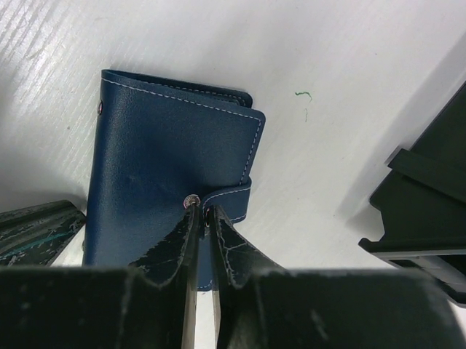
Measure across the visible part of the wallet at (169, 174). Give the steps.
Physical size ≈ 7.8 cm
Endpoints: (93, 167), (250, 183)
Size in pixels = √((250 - 93)² + (183 - 167)²) = 158 px
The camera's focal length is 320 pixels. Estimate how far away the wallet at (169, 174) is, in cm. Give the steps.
Distance = focal length × physical size / size in pixels = 320 × 7.8 / 158 = 15.8 cm
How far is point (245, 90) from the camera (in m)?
0.16
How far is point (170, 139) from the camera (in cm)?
14.4
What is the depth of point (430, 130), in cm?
19.7
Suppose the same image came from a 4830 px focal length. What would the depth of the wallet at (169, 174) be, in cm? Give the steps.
Distance = focal length × physical size / size in pixels = 4830 × 7.8 / 158 = 238.4 cm
